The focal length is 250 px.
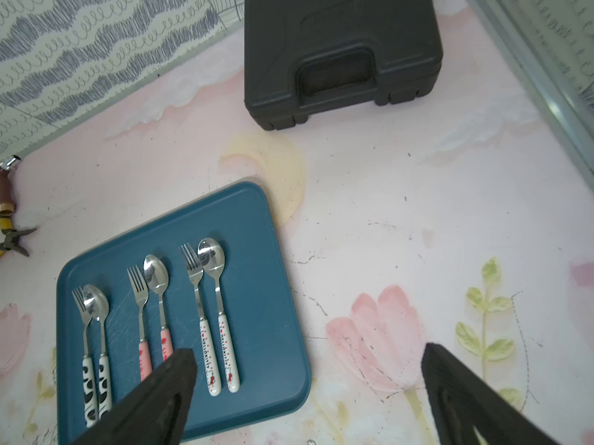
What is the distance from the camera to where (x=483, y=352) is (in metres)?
0.24

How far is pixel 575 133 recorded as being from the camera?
258mm

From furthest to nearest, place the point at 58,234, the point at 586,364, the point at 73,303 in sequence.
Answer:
the point at 58,234, the point at 73,303, the point at 586,364

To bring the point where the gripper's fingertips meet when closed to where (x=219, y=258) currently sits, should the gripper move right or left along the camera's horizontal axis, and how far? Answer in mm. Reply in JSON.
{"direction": "left", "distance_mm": 108}

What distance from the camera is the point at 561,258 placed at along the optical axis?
240 millimetres

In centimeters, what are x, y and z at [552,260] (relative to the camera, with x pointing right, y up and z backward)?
(25.7, -3.6, -24.2)

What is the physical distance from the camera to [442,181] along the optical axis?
0.941 feet

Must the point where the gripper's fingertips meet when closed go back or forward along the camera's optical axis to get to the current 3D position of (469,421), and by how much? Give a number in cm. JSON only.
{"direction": "back", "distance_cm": 2.6}

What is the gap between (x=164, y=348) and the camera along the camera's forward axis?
0.34 meters

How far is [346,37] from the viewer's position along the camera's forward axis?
28.9 centimetres

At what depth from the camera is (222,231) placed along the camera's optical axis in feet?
1.17

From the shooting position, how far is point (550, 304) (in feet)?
0.77

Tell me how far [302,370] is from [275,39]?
0.38m

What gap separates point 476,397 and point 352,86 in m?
0.30

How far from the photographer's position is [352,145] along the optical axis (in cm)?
32.8

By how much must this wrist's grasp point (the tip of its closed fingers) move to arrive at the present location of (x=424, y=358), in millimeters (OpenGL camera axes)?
(45, 1, 1)

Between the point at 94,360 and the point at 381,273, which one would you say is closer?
the point at 381,273

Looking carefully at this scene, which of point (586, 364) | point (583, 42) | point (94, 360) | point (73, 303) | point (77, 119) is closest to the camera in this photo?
point (586, 364)

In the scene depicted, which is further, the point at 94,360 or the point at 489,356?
the point at 94,360

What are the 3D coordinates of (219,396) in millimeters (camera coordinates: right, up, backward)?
(-94, -200, -313)

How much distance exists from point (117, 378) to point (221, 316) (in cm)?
18.1

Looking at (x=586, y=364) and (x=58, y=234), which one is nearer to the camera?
(x=586, y=364)

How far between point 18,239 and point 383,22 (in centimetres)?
69.9

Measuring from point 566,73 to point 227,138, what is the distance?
44.7cm

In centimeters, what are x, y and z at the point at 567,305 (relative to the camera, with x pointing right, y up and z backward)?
(26.1, -7.4, -23.2)

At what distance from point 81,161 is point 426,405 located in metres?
0.65

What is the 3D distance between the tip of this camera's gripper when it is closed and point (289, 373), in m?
0.23
